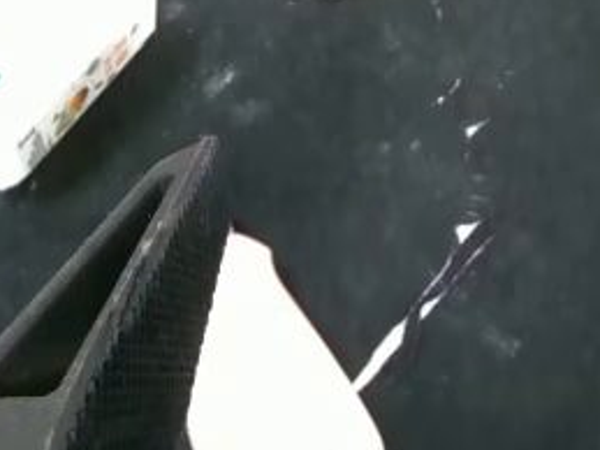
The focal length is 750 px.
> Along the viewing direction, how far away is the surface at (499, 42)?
32.6 cm
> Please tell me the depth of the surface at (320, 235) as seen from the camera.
28.5 cm
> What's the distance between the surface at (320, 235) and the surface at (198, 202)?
17.6 cm
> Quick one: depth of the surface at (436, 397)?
27.7 cm
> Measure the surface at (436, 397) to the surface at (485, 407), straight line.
2.0 cm
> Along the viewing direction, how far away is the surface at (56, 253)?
26.6 cm
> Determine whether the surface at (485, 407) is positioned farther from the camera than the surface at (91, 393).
Yes
